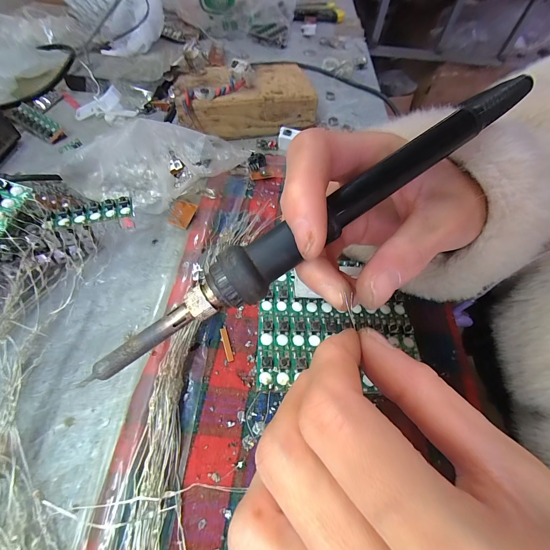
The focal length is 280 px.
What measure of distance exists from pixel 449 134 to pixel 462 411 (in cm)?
9.8

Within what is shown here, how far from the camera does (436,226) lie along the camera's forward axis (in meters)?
0.11

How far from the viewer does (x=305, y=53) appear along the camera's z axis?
0.46m

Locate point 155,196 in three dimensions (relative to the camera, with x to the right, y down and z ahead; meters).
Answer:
(-0.105, -0.068, 0.247)

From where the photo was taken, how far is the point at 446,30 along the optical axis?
4.278 ft

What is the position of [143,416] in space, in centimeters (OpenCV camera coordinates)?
(-7.0, 7.5, 14.9)

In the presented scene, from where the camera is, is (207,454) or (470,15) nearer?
(207,454)

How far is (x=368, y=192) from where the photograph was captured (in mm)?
108

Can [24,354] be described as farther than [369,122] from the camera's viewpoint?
No

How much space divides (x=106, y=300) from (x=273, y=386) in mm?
128

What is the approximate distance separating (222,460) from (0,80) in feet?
1.38

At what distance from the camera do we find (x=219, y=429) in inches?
5.95

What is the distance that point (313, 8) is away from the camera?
55.1 cm

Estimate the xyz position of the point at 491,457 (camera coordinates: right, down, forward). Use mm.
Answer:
(56, 47, 73)

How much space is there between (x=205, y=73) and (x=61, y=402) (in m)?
0.33

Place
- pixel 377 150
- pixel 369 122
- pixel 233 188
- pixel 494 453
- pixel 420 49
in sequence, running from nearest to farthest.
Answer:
pixel 494 453
pixel 377 150
pixel 233 188
pixel 369 122
pixel 420 49

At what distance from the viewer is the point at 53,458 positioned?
0.14m

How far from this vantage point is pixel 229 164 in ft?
0.80

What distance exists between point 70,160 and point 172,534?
0.29 metres

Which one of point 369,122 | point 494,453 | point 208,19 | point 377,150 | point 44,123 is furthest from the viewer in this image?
point 208,19

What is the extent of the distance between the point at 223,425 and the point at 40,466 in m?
0.09

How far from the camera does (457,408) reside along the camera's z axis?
8.3cm

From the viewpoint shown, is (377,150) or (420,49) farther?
(420,49)
